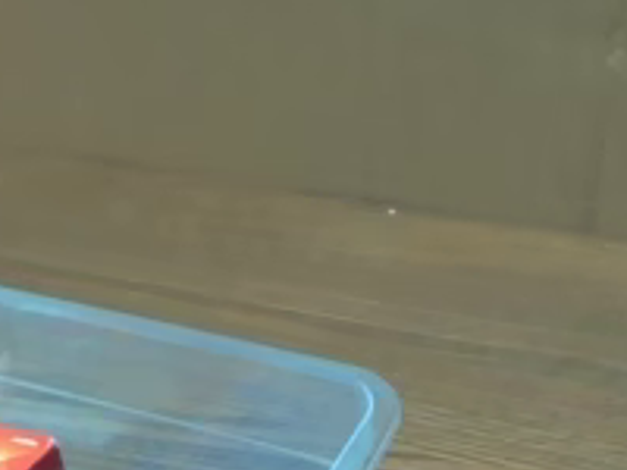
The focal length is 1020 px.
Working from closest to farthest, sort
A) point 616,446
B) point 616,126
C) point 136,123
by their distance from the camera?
point 616,446 → point 616,126 → point 136,123

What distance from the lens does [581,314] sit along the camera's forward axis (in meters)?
0.533

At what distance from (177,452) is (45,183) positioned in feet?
1.348

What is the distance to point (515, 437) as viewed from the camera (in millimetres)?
437

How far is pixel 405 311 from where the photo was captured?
0.541 metres

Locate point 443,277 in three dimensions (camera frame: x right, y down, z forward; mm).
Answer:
(75, 24, 579)

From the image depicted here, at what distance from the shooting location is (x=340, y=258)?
0.603m

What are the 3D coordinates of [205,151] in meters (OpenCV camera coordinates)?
(-0.073, -0.057, 0.712)

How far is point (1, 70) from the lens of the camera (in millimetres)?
752

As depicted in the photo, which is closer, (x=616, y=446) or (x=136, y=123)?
(x=616, y=446)

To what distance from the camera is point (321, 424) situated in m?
0.307

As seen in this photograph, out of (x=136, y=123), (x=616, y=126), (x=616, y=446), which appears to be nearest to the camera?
(x=616, y=446)

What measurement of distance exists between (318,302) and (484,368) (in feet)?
0.349

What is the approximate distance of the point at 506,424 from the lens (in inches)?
17.50

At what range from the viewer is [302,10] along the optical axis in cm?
63.8

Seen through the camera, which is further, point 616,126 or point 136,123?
point 136,123

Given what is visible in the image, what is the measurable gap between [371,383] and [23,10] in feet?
1.712

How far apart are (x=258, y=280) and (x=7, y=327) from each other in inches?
9.39

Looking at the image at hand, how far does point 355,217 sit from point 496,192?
9.2 centimetres

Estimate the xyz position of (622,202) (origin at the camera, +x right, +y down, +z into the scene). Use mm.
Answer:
(188, -20, 604)

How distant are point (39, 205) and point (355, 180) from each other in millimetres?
207

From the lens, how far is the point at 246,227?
0.643m
